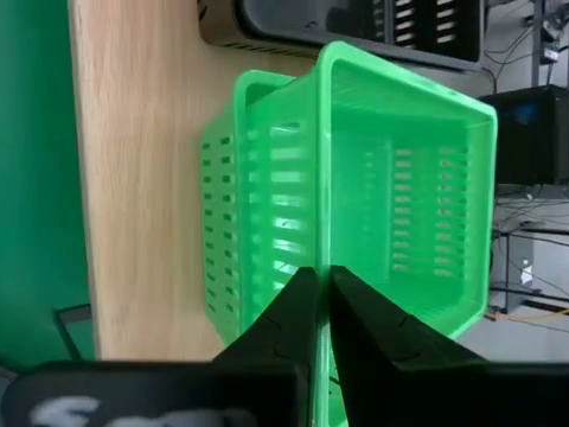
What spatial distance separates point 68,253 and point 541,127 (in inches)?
82.45

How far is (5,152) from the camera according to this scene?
24.4 cm

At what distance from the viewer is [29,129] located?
0.251 m

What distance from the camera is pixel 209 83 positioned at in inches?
6.64

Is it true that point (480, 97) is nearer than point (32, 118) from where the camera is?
No

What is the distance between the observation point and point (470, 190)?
20.5cm

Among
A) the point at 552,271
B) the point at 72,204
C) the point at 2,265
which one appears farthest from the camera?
the point at 552,271

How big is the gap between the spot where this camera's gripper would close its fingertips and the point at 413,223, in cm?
13.2

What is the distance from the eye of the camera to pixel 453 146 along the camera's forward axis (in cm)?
20.8

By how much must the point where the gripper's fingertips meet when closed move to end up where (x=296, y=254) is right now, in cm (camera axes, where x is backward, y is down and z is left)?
(-0.3, -0.8, 0.7)

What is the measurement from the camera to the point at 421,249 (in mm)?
221

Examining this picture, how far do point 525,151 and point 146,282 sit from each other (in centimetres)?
210.7

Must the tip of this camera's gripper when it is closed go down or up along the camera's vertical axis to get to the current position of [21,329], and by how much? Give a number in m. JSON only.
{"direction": "down", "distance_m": 0.058}

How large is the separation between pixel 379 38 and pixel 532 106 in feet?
6.575

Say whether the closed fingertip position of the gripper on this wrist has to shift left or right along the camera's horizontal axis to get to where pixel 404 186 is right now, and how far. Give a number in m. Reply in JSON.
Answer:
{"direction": "right", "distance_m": 0.060}

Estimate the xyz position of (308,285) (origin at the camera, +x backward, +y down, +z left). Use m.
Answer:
(-0.091, 0.017, -0.006)

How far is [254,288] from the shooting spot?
0.135 meters

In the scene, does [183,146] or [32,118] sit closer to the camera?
[183,146]

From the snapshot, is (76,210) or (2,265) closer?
(2,265)

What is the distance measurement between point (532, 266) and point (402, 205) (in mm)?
2630

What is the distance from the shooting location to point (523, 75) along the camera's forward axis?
240.8cm

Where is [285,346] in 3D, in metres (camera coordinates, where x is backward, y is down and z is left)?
(-0.062, 0.022, 0.000)

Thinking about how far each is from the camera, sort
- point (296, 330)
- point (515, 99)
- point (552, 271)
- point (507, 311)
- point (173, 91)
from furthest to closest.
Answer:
point (552, 271) > point (507, 311) > point (515, 99) > point (173, 91) > point (296, 330)

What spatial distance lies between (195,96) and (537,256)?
2.801 metres

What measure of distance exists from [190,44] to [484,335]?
2524 mm

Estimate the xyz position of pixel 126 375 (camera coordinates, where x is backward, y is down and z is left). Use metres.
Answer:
(-0.035, 0.015, 0.014)

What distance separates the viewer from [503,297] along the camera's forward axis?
229.4cm
